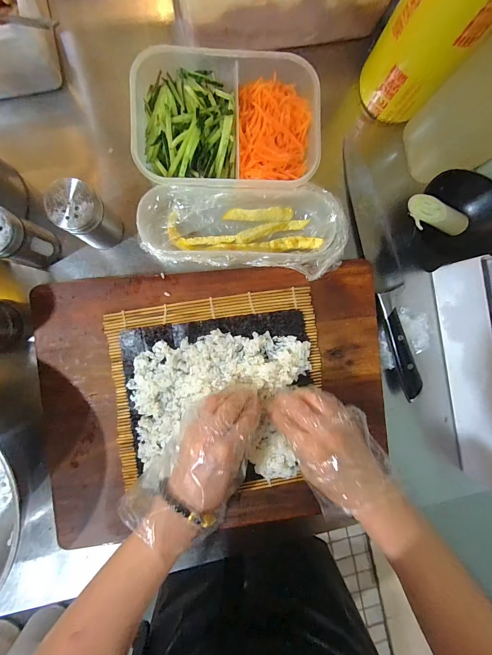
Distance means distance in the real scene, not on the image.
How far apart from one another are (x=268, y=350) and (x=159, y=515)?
19.5cm

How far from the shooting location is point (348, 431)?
0.949 ft

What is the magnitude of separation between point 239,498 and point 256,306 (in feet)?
0.735

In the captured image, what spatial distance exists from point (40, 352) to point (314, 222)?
1.150 feet

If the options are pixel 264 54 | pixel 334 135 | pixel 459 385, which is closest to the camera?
pixel 264 54

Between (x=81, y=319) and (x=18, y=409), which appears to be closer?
(x=81, y=319)

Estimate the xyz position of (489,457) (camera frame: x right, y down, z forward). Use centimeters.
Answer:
(28.7, 15.3, 35.6)

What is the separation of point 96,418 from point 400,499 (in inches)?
12.80

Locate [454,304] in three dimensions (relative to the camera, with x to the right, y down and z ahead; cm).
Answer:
(25.6, -2.8, 37.1)

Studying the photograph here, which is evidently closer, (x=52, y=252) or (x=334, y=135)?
(x=52, y=252)

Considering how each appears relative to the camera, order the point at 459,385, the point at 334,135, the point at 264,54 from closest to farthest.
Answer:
1. the point at 264,54
2. the point at 459,385
3. the point at 334,135

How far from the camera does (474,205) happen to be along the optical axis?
370 millimetres

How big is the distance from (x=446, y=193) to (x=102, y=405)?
486 millimetres

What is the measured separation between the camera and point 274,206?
14.06 inches

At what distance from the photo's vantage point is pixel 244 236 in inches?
14.13

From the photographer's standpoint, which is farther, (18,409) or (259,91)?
(18,409)

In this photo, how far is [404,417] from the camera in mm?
685

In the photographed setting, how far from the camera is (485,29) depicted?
0.261m

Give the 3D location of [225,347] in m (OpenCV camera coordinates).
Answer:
(-0.023, 0.023, 0.342)

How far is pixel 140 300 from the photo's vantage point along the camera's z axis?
342 mm

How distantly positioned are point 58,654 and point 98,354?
24.8 cm

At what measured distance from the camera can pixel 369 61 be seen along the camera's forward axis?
35.9 centimetres

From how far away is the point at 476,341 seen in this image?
13.71 inches
